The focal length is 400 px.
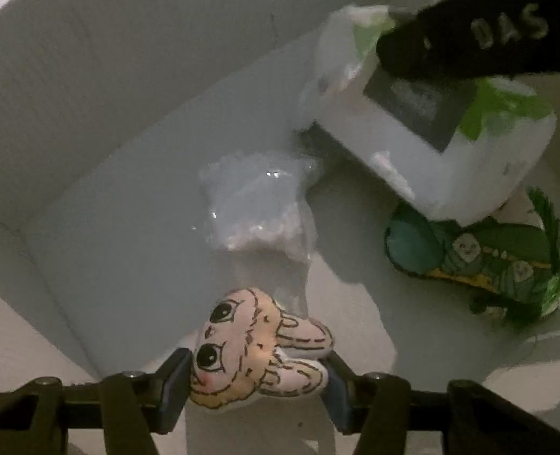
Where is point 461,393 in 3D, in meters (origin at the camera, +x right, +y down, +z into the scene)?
(0.045, 0.040, 0.085)

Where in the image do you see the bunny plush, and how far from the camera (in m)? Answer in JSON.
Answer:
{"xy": [256, 350], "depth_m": 0.122}

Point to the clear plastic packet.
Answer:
(261, 206)

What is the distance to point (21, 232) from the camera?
171mm

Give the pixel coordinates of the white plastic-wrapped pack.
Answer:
(442,142)

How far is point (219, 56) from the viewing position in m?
0.18

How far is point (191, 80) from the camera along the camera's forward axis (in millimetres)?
180

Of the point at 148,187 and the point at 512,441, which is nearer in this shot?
the point at 512,441

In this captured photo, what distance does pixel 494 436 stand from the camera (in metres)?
0.06

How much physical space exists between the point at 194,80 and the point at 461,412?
0.572ft

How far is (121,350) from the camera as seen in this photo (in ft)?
0.52

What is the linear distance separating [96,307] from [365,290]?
121 millimetres

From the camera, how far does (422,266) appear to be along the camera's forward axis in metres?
0.16

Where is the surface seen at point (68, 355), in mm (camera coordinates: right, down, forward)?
(-89, 52, 144)

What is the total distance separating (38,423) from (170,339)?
9.7 centimetres

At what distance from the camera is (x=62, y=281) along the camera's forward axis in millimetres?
166

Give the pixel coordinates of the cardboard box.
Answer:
(138, 62)

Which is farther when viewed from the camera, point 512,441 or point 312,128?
point 312,128

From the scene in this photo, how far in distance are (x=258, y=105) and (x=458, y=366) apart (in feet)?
0.51

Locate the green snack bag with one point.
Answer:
(474, 259)

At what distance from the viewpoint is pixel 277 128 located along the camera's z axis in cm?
18.7
